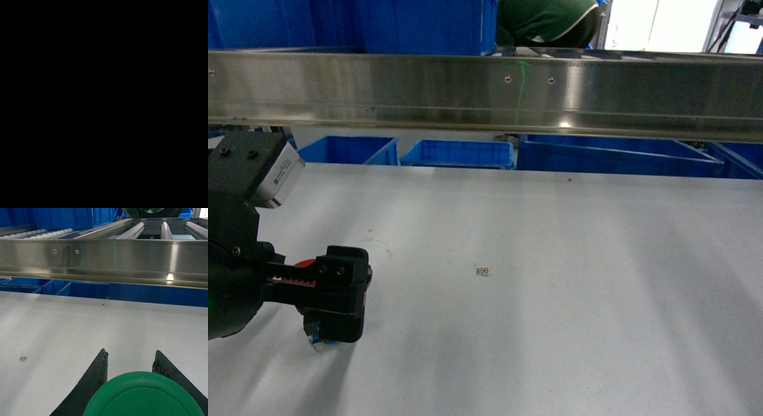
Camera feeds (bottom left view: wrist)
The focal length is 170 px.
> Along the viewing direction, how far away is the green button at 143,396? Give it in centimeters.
~5.9cm.
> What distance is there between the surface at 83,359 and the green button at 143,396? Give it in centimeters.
~31.1cm.
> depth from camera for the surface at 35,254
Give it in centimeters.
~44.4cm.
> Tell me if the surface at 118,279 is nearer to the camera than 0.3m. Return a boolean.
False
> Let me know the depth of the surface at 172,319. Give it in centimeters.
~42.2cm.
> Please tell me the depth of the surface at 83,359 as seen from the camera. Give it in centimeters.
~35.8cm.
